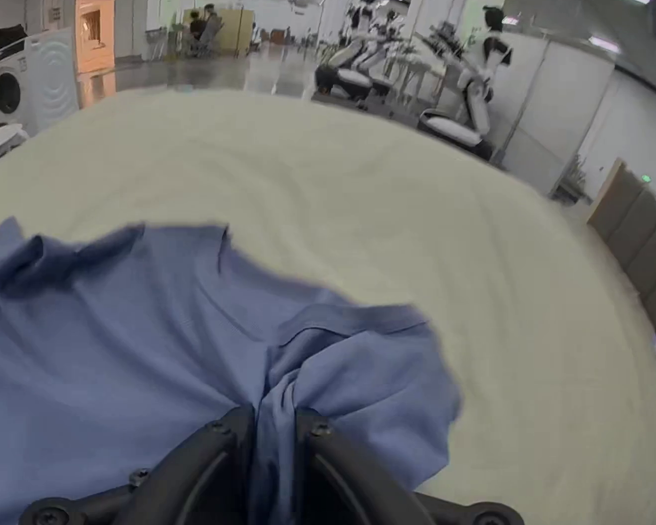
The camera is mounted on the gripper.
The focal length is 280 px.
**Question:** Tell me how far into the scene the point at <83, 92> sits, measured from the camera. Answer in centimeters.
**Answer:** 237.8 cm

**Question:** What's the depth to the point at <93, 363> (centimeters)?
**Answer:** 11.4 cm

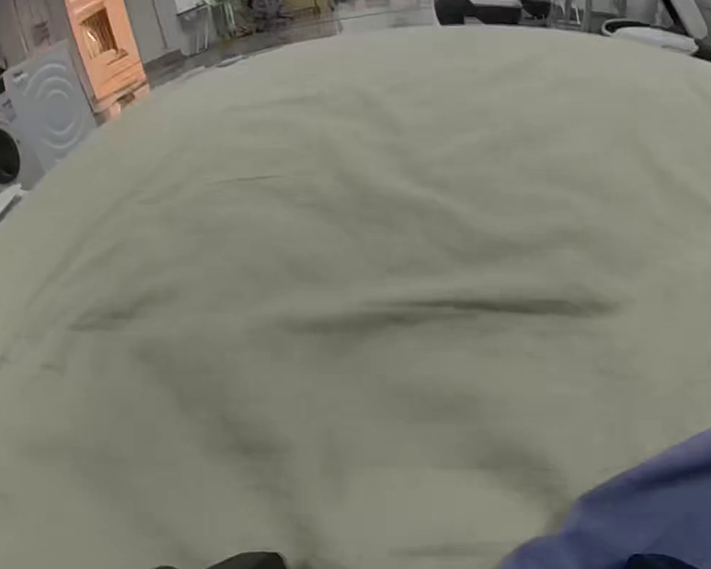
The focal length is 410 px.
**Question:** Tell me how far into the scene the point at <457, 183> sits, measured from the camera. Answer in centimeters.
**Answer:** 21.1 cm

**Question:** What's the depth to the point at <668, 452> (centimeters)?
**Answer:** 8.5 cm

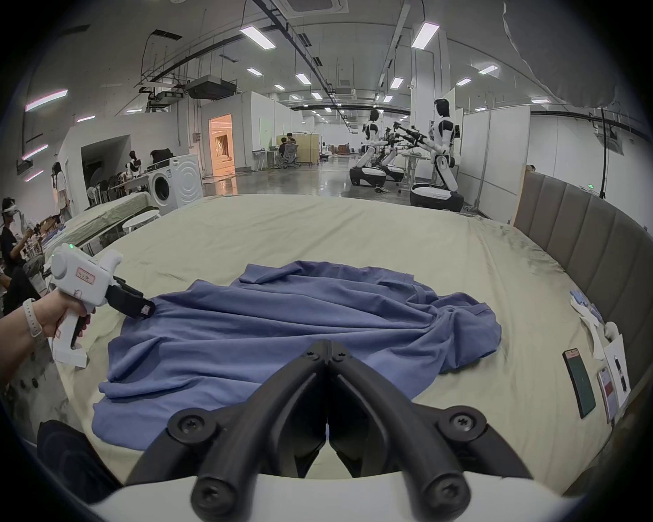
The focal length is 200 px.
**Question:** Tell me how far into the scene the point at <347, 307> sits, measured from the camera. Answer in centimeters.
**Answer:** 27.4 cm

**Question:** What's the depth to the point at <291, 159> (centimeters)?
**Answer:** 681.9 cm

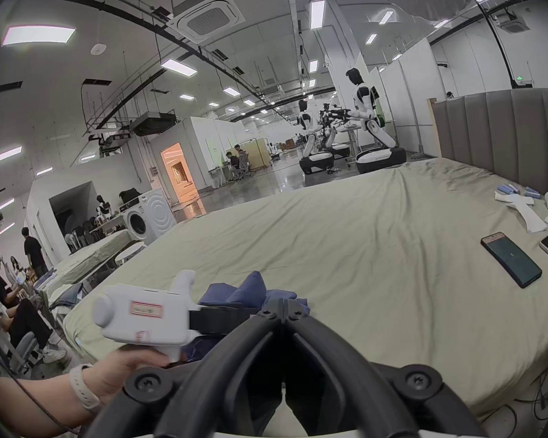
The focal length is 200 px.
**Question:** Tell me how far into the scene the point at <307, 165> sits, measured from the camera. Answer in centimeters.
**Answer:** 399.7 cm

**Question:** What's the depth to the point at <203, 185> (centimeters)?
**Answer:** 775.2 cm

